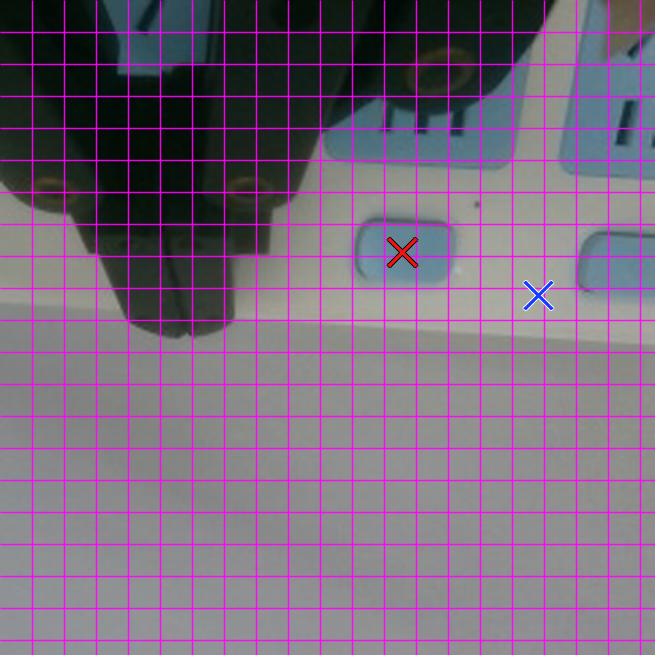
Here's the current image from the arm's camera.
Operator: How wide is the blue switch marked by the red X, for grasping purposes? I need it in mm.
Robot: 12 millimetres
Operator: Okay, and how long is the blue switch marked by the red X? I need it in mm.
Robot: 18 millimetres
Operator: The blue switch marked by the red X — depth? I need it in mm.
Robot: 111 millimetres
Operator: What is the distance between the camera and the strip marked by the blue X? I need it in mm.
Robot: 113 millimetres
